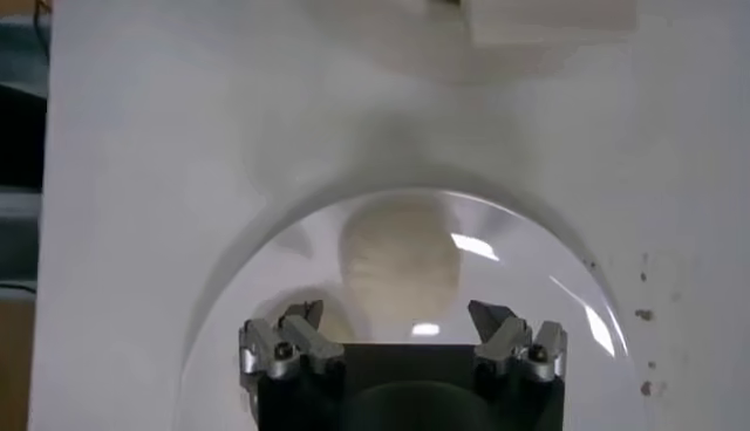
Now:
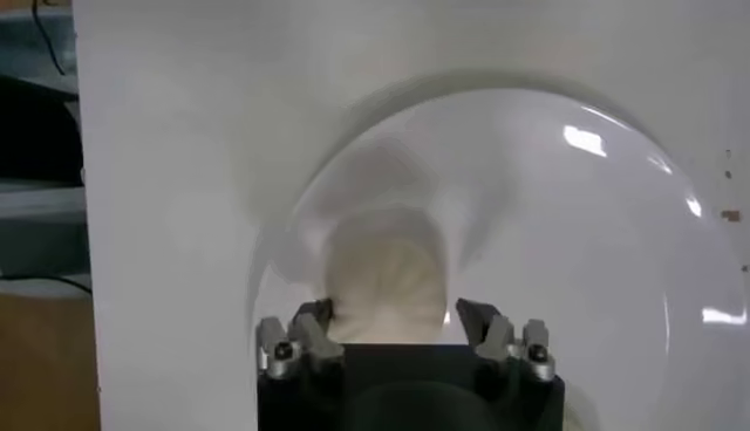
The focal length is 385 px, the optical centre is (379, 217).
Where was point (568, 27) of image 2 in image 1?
[510, 128]
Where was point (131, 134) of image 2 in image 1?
[91, 191]
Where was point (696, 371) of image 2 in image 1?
out of view
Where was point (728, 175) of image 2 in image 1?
[643, 277]
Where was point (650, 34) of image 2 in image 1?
[584, 141]
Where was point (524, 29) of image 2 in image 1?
[469, 127]
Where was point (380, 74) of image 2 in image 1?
[331, 156]
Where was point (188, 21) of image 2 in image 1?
[157, 91]
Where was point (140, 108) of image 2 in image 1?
[102, 167]
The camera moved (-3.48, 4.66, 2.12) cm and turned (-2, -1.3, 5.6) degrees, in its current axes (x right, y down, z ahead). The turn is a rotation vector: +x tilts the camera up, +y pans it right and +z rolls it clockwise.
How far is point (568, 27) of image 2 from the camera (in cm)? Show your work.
Same point in image 1: (510, 128)
Lens distortion: small
With the camera's turn undone = (510, 128) rotated by (2, 1.3, -5.6) degrees = (511, 100)
Shift in y = 100 − 27 = 73 px
Pixels from centre = 100 − 217 = -117 px
Depth = (focal length × move down − pixels from centre × move ahead) ÷ shift = (385 × 4.66 − (-117) × 2.12) ÷ 73 = (1794.1 − (-248.04)) ÷ 73 = 2042.14 ÷ 73 = 28.0 cm
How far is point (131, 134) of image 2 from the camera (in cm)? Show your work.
Same point in image 1: (91, 191)
Lens distortion: small
With the camera's turn undone = (91, 191) rotated by (2, 1.3, -5.6) degrees = (102, 205)
Shift in y = 205 − 134 = 71 px
Pixels from centre = 205 − 217 = -12 px
Depth = (focal length × move down − pixels from centre × move ahead) ÷ shift = (385 × 4.66 − (-12) × 2.12) ÷ 71 = (1794.1 − (-25.44)) ÷ 71 = 1819.54 ÷ 71 = 25.6 cm
